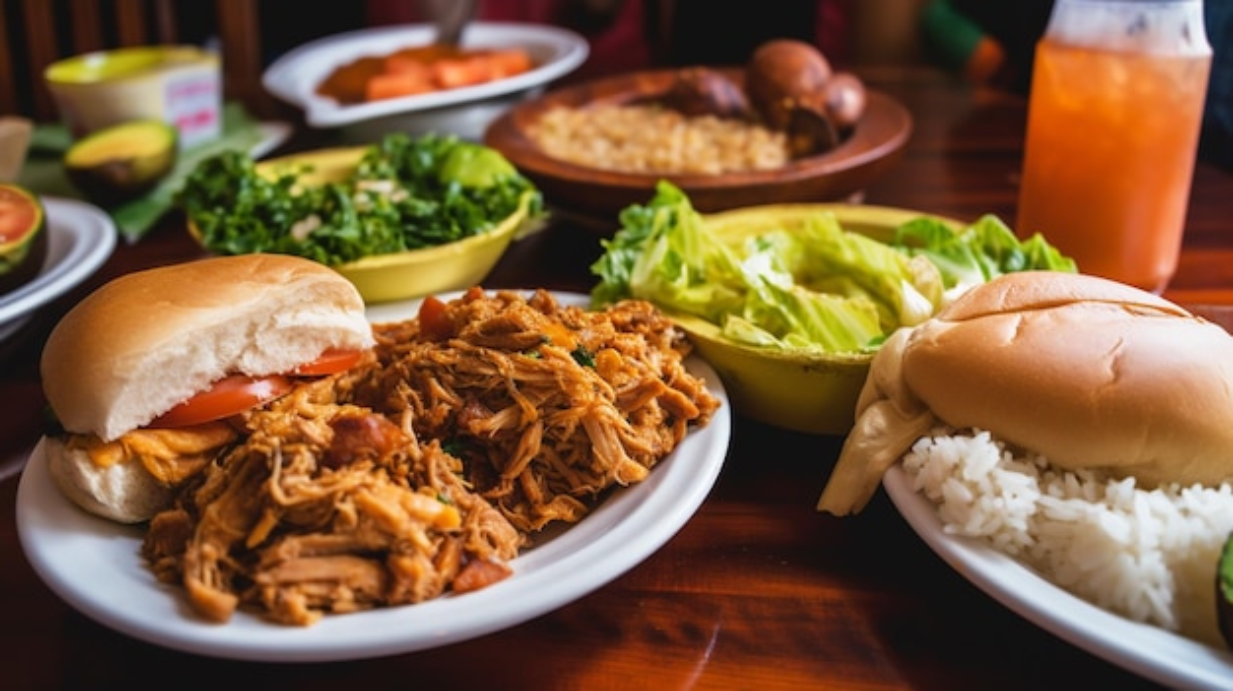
[INFO] the brown ceramic plate at (702, 188) depth from viewpoint: 31.1 inches
[INFO] the hamburger bun at (178, 365) range from camera: 22.1 inches
[INFO] farther one between the chopped greens at (804, 272) and point (790, 67): point (790, 67)
[INFO] the shredded meat at (430, 459) to the chopped greens at (804, 272) straight line: 9.5 inches
[INFO] the yellow bowl at (406, 264) distance from viewpoint: 28.1 inches
[INFO] the shredded meat at (430, 459) depth: 21.6 inches
[INFO] the hamburger bun at (178, 365) distance from the brown ceramic plate at (702, 188): 12.6 inches
[INFO] the white plate at (519, 599) depth (from camera): 19.5 inches
